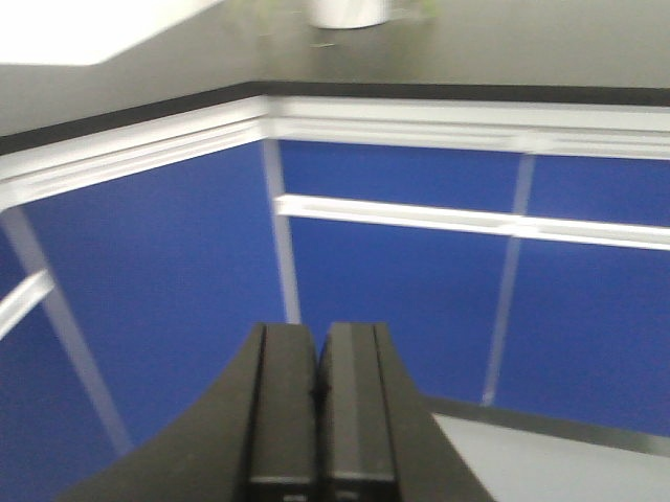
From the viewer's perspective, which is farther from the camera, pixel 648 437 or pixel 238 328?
pixel 648 437

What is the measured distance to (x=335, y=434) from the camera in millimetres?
79

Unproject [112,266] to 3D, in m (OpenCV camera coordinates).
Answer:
(-0.305, 0.056, 0.753)

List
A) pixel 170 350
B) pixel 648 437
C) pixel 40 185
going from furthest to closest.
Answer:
pixel 648 437
pixel 170 350
pixel 40 185

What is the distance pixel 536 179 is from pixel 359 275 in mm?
331

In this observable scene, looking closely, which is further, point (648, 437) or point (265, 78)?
point (648, 437)

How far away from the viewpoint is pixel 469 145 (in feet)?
2.320

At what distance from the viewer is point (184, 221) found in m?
0.783

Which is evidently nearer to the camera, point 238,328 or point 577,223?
point 577,223

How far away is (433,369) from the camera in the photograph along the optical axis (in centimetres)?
97.3

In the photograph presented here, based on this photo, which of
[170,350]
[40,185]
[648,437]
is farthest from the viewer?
[648,437]

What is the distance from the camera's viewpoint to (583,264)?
2.594ft

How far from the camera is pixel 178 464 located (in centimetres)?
6.9

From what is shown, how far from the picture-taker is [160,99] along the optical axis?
2.351 ft

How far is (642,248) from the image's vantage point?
0.751 metres

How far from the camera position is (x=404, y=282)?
0.890 m

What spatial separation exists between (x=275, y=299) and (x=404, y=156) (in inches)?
14.30

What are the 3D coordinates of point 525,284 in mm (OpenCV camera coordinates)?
(326, 93, 838)

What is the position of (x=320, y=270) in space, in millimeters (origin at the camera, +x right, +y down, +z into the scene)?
(-4, 76, 918)

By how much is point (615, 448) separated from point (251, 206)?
3.465 ft

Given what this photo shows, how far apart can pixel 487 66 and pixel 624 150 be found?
20.4 cm

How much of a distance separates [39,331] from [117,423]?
0.203 meters

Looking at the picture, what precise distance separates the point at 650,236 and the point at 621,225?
4.5cm
